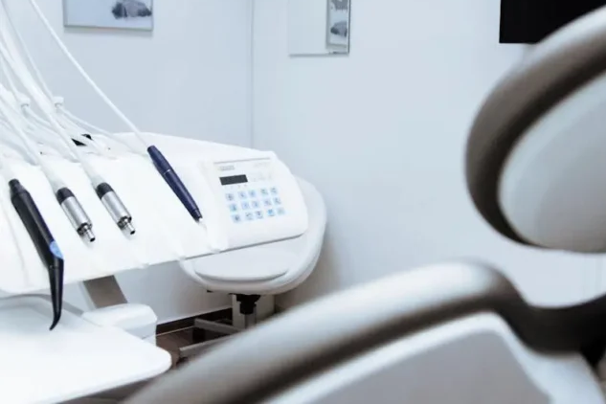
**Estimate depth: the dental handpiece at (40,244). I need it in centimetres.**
144.2

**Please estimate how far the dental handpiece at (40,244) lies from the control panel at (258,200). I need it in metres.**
0.331

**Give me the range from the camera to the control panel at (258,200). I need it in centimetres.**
163.2

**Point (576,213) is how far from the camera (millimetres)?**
1059

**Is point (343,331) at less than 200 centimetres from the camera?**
yes

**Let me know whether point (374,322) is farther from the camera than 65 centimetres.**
yes

